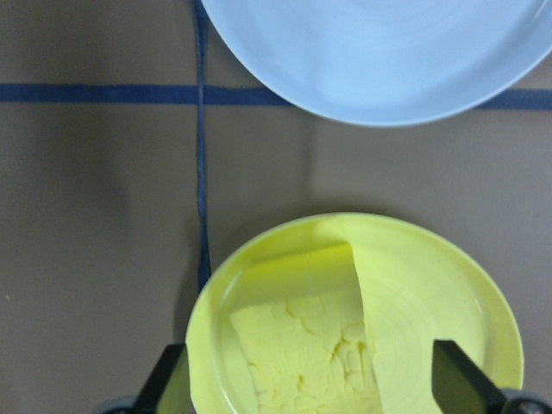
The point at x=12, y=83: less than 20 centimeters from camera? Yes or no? No
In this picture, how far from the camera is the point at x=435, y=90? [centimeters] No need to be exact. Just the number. 21
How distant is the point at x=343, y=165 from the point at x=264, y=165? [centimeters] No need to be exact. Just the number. 5
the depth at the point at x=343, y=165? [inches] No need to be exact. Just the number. 9
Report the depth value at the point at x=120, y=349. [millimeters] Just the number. 280
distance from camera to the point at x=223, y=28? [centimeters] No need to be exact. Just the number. 21
